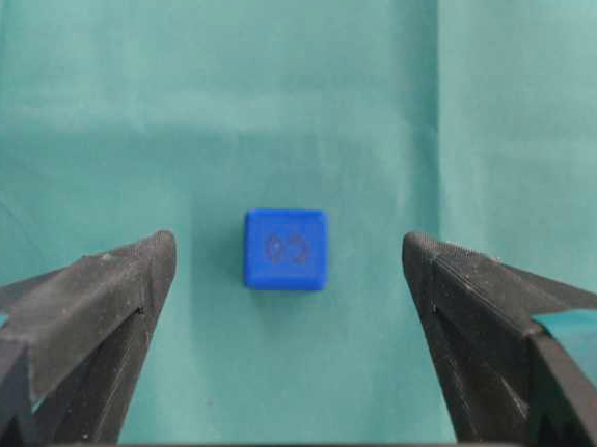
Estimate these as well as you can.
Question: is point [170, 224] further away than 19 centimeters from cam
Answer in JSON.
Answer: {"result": true}

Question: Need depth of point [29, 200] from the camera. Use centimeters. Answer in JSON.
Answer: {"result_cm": 34.4}

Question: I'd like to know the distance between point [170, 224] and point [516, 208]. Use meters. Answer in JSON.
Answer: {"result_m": 0.184}

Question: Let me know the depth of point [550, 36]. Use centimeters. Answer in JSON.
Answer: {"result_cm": 36.6}

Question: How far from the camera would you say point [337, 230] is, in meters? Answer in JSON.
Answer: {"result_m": 0.350}

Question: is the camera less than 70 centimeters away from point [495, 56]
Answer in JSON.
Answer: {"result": true}

